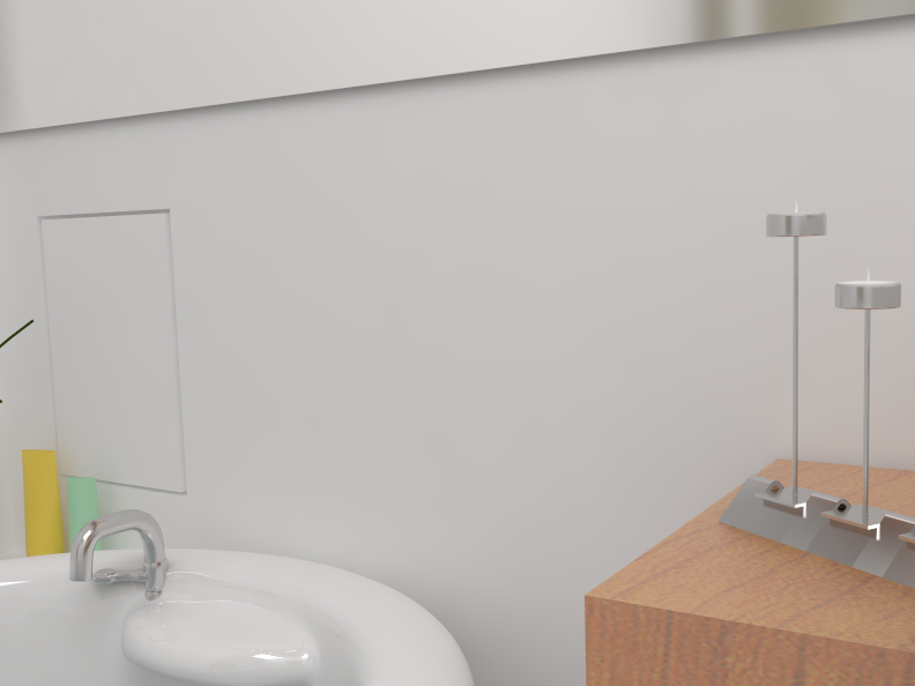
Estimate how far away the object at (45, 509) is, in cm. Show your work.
Opposite edges: (41, 450), (45, 554)
Physical size ≈ 13.2 cm
Size in pixels = sqrt((45 - 41)^2 + (554 - 450)^2) = 104 px
Focal length ≈ 1020 px
Distance = focal length * physical size / size in pixels = 1020 * 13.2 / 104 = 129.5 cm
